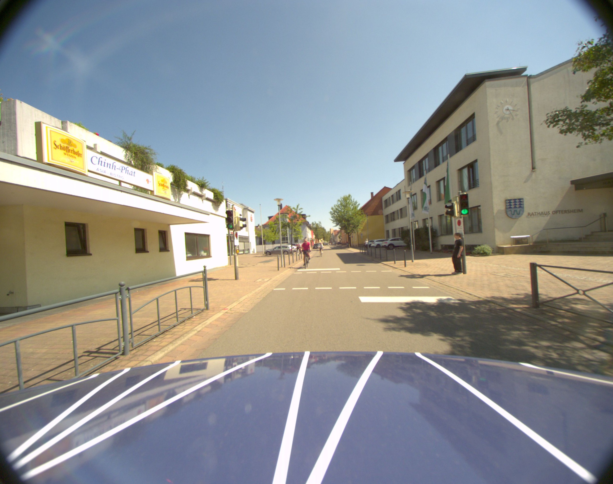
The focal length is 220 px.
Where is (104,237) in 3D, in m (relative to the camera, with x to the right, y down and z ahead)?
(-6.94, -0.23, 7.35)

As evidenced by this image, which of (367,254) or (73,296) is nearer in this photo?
(73,296)

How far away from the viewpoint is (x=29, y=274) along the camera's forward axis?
17.7ft

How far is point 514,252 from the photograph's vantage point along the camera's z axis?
13.3 metres

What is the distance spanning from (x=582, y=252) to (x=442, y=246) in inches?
367

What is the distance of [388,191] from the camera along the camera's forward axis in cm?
4846

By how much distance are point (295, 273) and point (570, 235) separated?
1737cm

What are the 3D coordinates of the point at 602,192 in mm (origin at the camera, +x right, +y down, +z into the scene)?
(18167, -3229, 13277)

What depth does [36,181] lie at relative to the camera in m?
4.00

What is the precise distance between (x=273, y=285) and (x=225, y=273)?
5.48 m

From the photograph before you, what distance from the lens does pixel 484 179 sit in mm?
14390

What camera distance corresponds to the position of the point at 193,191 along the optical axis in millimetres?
12498

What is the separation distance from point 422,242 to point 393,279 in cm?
1424

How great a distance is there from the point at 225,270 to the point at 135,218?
7235mm

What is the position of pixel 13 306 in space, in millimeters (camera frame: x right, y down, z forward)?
(-7232, 1512, 5285)

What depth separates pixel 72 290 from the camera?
20.8ft

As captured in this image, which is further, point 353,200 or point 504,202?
point 353,200

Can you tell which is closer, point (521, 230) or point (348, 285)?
point (348, 285)

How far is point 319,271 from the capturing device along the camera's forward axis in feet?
41.1

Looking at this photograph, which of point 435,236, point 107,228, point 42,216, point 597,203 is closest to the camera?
point 42,216

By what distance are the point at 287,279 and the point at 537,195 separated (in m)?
16.6

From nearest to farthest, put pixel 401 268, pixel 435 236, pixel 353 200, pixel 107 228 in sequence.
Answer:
1. pixel 107 228
2. pixel 401 268
3. pixel 435 236
4. pixel 353 200

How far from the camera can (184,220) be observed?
848cm
